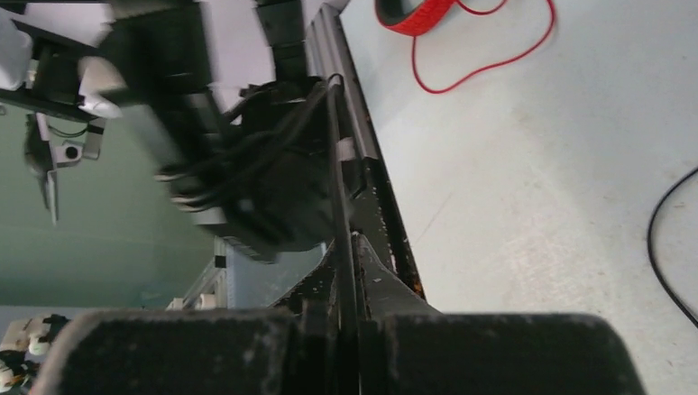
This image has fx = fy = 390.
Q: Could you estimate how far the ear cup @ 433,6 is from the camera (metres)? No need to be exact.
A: 0.40
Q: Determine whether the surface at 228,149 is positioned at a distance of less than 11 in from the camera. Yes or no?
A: Yes.
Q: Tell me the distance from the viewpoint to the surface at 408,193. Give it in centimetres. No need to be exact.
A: 44
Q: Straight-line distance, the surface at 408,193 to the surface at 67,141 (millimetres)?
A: 747
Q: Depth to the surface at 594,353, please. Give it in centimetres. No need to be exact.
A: 3
